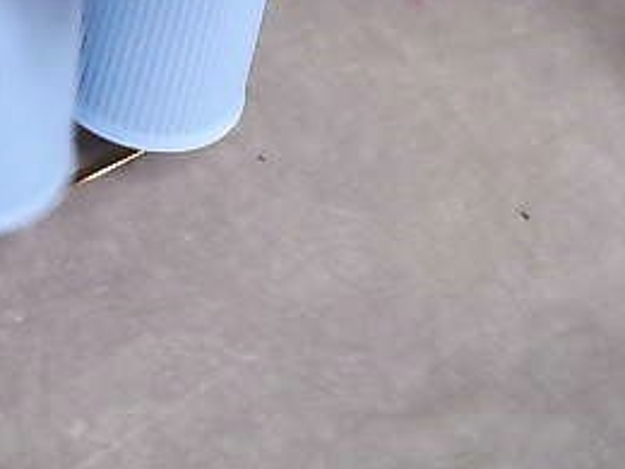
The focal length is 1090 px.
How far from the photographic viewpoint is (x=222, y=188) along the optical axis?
47.6cm

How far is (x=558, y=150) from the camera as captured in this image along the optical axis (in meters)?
0.566

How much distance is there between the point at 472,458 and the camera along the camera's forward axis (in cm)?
44.1

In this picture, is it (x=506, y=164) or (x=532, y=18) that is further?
(x=532, y=18)

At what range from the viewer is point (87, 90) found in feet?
1.309

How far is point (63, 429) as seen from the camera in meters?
0.383

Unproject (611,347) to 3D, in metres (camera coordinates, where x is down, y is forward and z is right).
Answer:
(0.051, 0.503, 0.131)

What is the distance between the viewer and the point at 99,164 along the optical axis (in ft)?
1.500

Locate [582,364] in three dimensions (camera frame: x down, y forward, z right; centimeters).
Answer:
(5.7, 49.1, 11.6)

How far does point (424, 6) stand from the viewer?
0.594 m

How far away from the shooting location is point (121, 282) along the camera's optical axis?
42.8 centimetres

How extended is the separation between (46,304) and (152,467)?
77mm

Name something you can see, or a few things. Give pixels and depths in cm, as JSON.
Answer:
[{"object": "bench", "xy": [342, 258], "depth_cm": 47.8}]

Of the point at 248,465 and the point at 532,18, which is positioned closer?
the point at 248,465

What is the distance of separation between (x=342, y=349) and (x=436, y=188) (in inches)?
4.28

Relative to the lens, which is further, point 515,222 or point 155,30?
point 515,222

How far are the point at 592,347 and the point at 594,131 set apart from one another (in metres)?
0.133

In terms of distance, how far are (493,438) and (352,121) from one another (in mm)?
166
